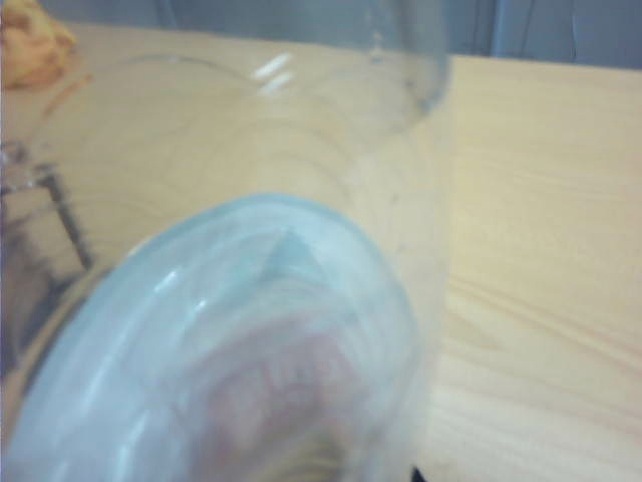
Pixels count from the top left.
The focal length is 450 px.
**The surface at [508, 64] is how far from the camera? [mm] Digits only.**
473

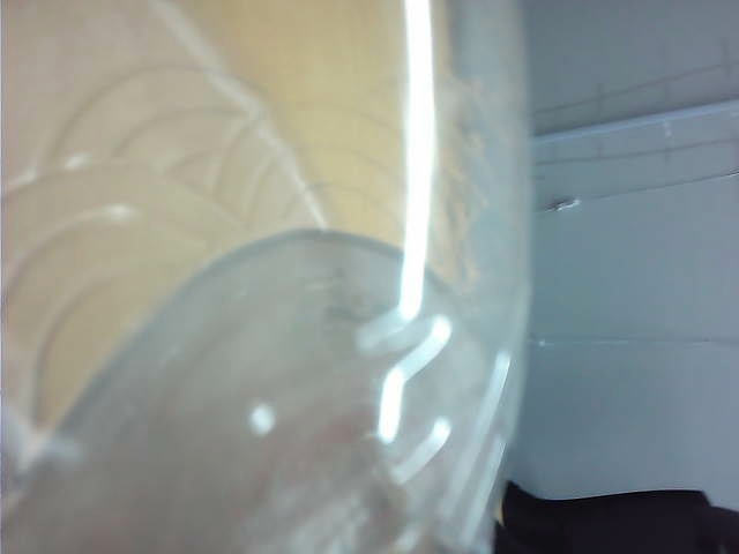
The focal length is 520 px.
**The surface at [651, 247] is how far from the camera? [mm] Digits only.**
1452

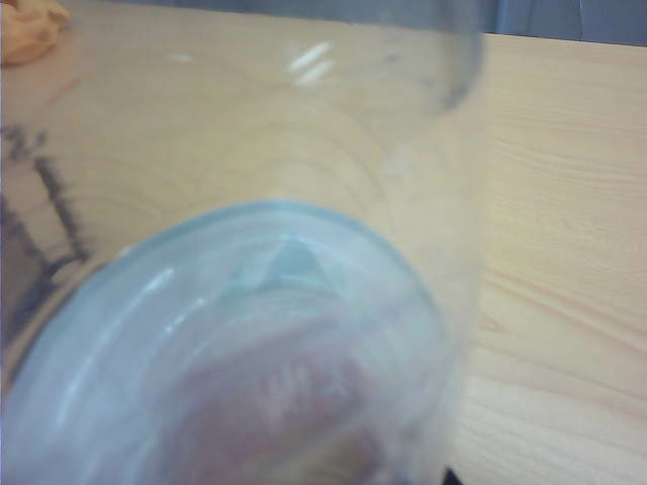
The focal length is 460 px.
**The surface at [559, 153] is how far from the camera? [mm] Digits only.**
311

